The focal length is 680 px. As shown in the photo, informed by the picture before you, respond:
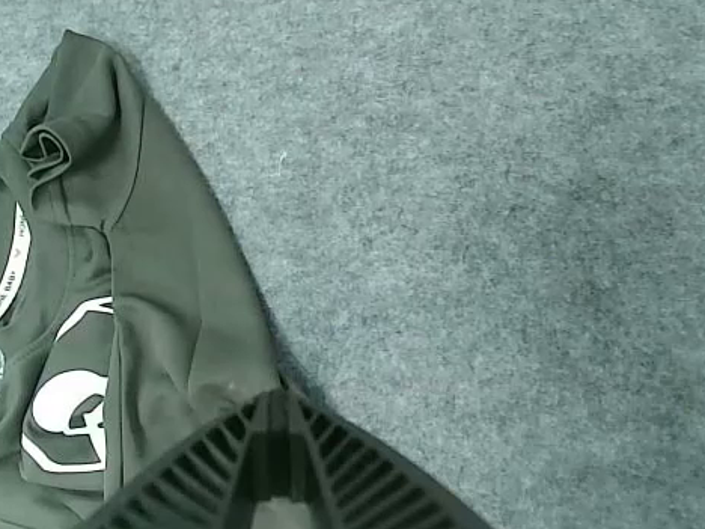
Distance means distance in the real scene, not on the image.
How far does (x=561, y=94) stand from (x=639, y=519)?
0.198 m

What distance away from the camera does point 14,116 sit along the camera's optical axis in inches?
14.82

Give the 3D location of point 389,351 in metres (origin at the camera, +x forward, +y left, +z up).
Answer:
(0.318, -0.017, -0.041)

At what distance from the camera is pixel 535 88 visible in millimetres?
342

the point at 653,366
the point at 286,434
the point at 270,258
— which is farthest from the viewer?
the point at 270,258

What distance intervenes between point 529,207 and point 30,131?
248mm

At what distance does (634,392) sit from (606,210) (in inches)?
3.31

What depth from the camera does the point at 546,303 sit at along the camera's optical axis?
31.5cm

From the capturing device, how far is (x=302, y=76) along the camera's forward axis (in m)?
0.360

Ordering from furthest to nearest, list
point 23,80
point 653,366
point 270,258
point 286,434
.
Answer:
point 23,80
point 270,258
point 653,366
point 286,434

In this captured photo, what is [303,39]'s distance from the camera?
0.365m

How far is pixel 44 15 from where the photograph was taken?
39.0 cm

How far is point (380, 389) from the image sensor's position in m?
0.314

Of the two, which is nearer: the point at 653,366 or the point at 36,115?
the point at 653,366

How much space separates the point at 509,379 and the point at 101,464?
0.192 metres

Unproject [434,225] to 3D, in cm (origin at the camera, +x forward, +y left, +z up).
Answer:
(33.1, -4.0, 1.9)

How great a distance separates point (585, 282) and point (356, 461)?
0.237 m

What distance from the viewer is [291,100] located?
0.357 metres

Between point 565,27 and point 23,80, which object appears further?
point 23,80

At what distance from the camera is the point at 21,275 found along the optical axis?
347 mm

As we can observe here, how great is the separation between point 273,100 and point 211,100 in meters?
0.034

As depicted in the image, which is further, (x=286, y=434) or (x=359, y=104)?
(x=359, y=104)

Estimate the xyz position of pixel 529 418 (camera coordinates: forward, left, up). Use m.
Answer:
(0.303, -0.079, -0.068)
